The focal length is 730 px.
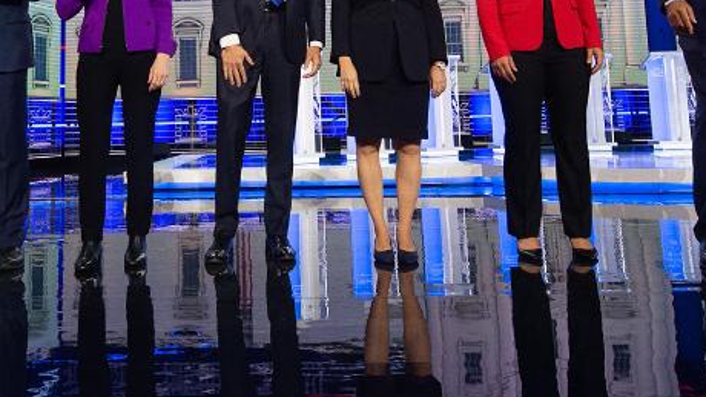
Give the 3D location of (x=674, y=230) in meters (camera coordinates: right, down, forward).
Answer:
(1.44, 0.13, 3.58)

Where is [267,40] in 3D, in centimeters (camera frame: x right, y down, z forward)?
(-33, -60, 266)

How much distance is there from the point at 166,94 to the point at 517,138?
35.5 ft

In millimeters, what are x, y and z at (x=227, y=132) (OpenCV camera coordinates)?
(-476, -250, 2657)

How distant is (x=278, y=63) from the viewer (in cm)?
267

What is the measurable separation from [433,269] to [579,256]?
0.48m

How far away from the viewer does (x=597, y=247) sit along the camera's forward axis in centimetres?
315

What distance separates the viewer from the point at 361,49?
2.70 meters

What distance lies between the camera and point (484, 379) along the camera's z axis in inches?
56.2

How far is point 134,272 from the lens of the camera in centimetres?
250

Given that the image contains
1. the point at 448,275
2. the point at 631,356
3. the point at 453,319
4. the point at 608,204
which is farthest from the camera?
the point at 608,204

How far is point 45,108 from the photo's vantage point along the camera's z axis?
10686 mm

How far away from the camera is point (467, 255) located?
2921 millimetres

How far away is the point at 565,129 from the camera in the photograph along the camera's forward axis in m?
2.67

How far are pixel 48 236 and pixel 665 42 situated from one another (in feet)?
40.5

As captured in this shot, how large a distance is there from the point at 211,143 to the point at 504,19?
11.1 metres

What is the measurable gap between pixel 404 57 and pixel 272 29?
0.50 m

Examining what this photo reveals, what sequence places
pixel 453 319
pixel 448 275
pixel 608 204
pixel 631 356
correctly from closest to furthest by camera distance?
1. pixel 631 356
2. pixel 453 319
3. pixel 448 275
4. pixel 608 204

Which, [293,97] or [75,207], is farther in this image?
[75,207]

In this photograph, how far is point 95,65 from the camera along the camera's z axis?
2.52 metres

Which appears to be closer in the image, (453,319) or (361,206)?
(453,319)

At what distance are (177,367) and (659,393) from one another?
88 cm
